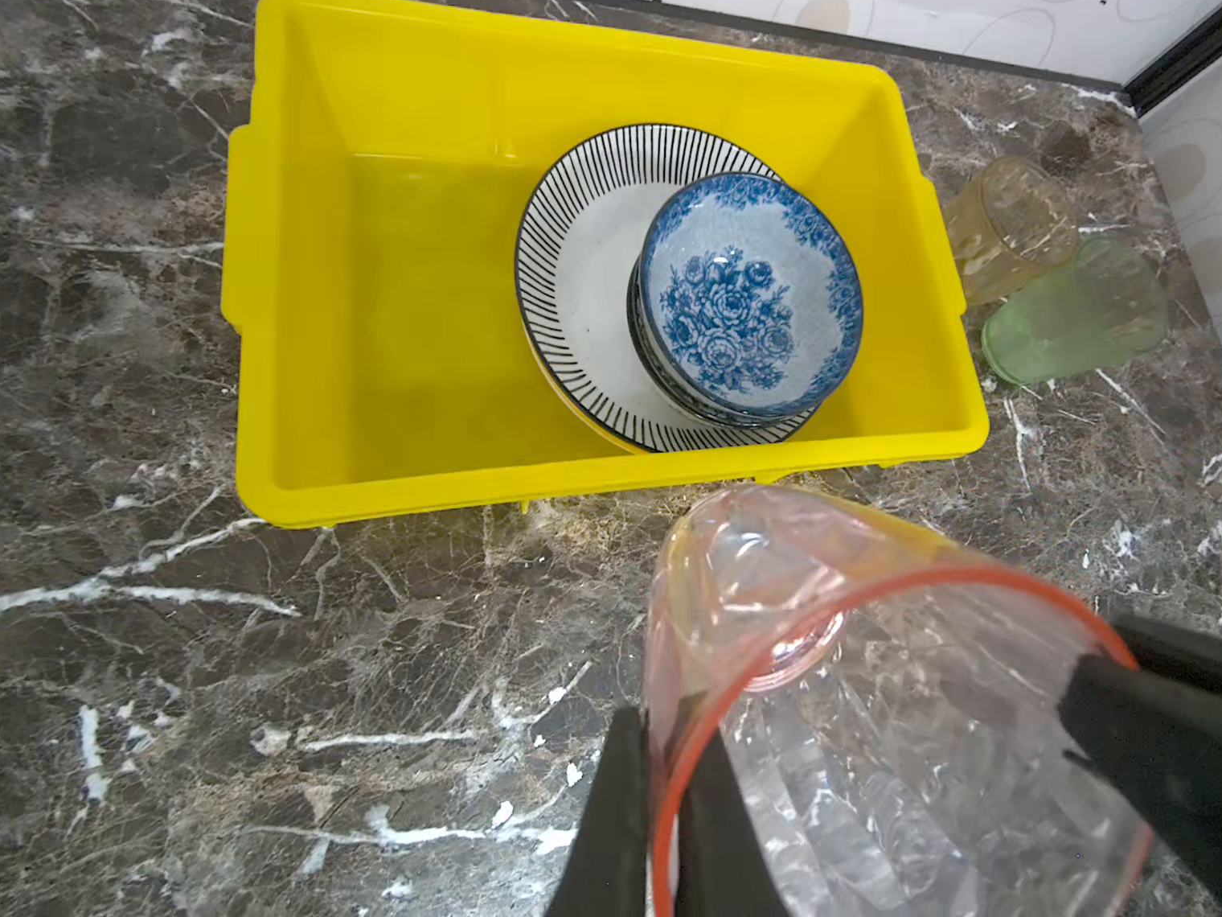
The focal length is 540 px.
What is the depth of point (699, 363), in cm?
29.0
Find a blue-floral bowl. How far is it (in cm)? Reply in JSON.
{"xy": [744, 281], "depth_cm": 30.6}
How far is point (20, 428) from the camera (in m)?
0.270
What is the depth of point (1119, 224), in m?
0.540
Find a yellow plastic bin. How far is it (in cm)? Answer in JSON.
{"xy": [422, 107], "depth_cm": 31.2}
